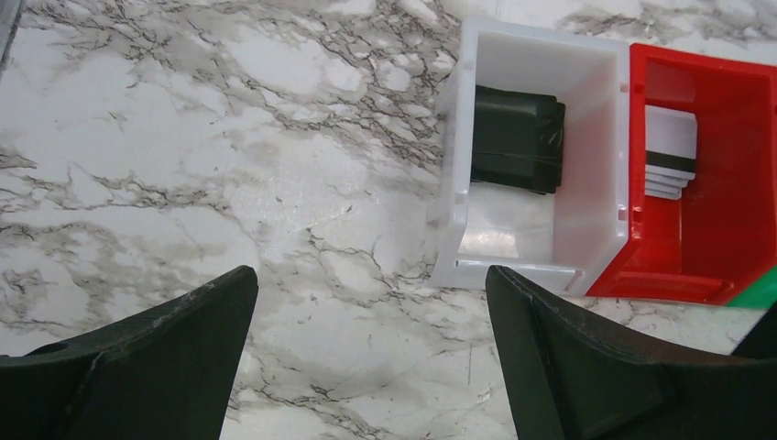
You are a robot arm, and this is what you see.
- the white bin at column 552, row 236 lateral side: right
